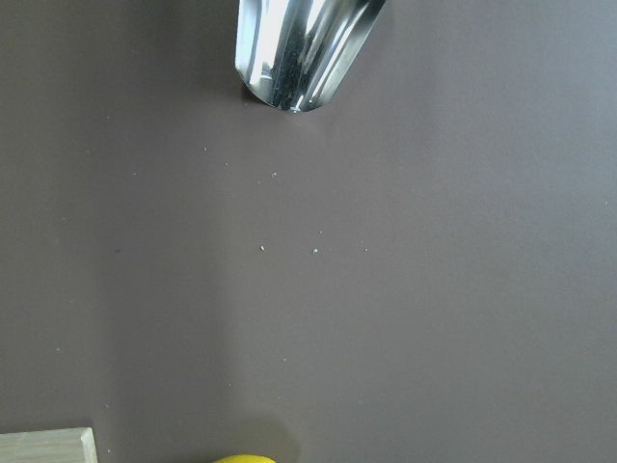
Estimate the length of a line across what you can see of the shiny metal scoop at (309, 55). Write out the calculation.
True span ≈ 8.3 cm
Opposite edges: (235, 55), (355, 55)
Apparent span = 355 − 235 = 120 px
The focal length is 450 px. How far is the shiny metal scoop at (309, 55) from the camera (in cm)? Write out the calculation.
Distance = focal length × true span / apparent span = 450 × 8.3 / 120 = 31.1 cm
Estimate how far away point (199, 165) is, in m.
0.328
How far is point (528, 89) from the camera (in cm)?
32.8
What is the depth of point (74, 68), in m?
0.318
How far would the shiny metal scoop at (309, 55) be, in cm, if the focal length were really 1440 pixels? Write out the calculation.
Distance = focal length × true span / apparent span = 1440 × 8.3 / 120 = 99.6 cm
